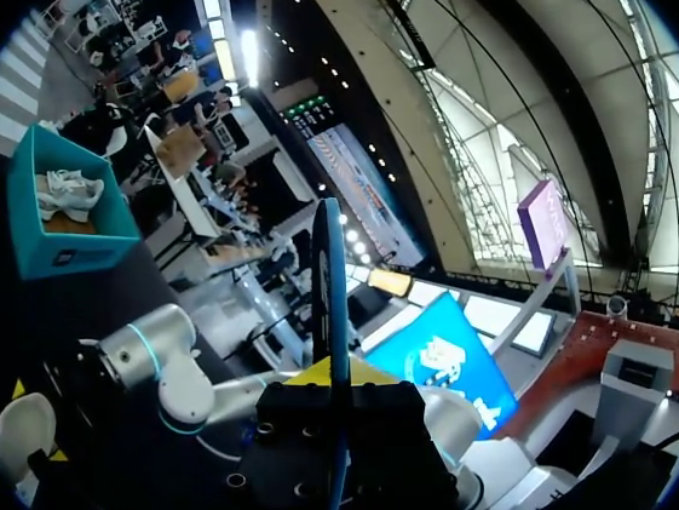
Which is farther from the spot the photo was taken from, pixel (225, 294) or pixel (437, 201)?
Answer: pixel (437, 201)
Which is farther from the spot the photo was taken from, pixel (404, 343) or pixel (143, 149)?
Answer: pixel (143, 149)
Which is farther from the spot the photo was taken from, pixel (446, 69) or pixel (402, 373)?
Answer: pixel (446, 69)
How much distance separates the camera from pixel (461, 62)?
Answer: about 387 centimetres
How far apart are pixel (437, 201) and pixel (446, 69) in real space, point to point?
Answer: about 344 centimetres
